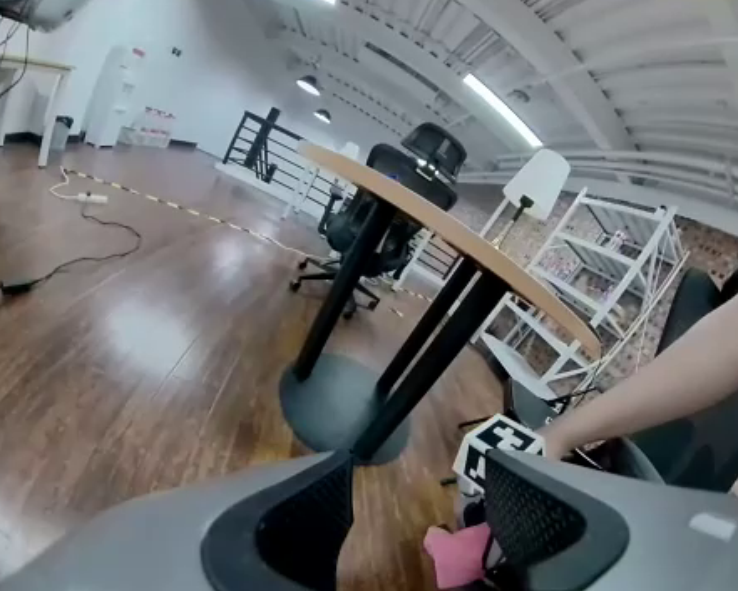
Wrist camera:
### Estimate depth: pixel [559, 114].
About 2.26 metres from the camera.

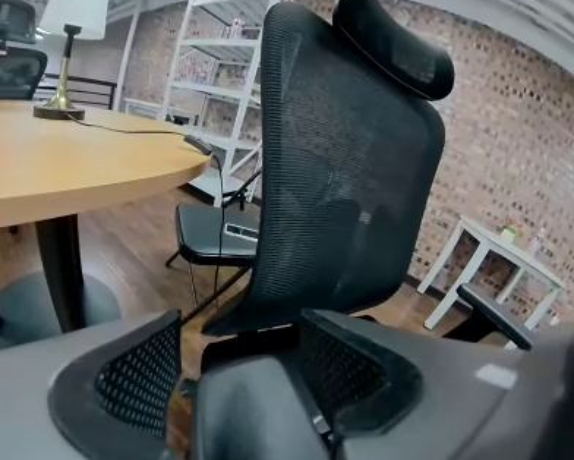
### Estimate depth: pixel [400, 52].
About 0.33 metres from the camera.

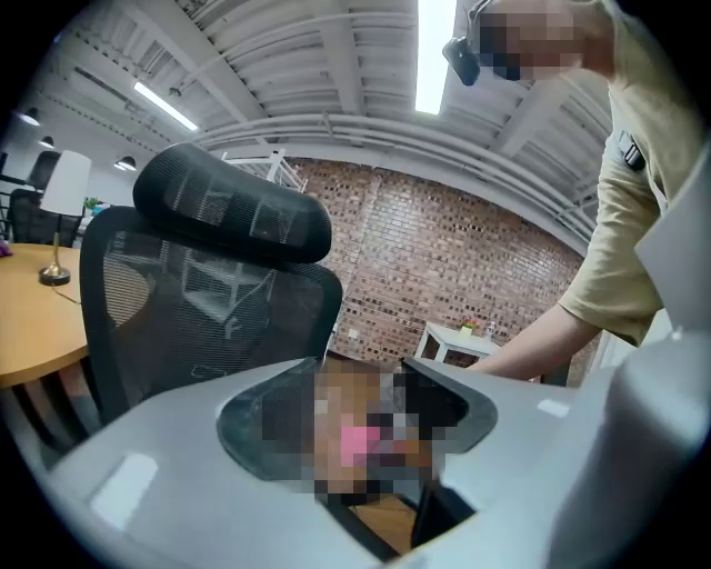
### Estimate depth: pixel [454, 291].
About 1.70 metres from the camera.

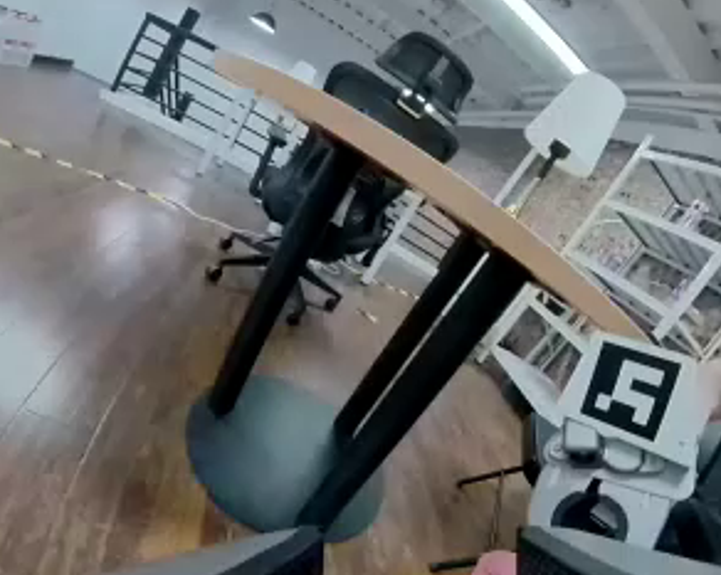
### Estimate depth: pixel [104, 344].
About 0.89 metres from the camera.

